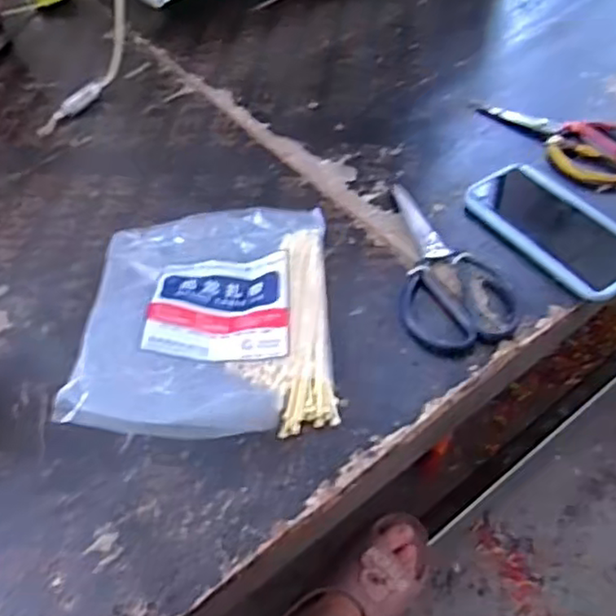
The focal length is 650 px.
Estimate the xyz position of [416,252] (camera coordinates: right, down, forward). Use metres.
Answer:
(0.099, -0.051, 0.592)

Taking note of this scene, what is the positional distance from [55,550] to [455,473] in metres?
0.72

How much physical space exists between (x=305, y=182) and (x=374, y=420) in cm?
28.2

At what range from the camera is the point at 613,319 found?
116.5cm

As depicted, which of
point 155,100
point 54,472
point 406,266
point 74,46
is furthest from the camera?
point 74,46

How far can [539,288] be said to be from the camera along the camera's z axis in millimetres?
558

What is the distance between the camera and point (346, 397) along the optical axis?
509 mm

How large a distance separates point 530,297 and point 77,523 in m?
0.40

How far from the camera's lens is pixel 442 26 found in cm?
85.5

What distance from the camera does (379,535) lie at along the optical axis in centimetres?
76.3

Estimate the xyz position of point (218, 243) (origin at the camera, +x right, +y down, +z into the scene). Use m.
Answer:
(-0.085, -0.061, 0.615)

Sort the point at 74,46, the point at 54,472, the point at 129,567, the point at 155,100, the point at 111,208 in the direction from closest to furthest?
1. the point at 129,567
2. the point at 54,472
3. the point at 111,208
4. the point at 155,100
5. the point at 74,46

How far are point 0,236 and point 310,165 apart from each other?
1.072 feet

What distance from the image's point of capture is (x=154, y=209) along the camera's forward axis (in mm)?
668

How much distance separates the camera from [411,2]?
2.943ft

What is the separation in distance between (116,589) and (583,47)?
2.591ft

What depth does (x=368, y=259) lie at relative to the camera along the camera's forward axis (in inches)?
23.42

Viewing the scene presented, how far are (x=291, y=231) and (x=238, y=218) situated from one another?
59 millimetres

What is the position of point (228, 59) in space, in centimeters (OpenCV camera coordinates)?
(-10.1, -31.5, 82.5)

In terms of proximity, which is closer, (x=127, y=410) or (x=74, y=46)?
(x=127, y=410)

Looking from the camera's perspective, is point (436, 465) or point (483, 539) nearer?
point (483, 539)

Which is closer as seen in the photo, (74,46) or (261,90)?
(261,90)

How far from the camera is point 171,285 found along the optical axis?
1.841ft
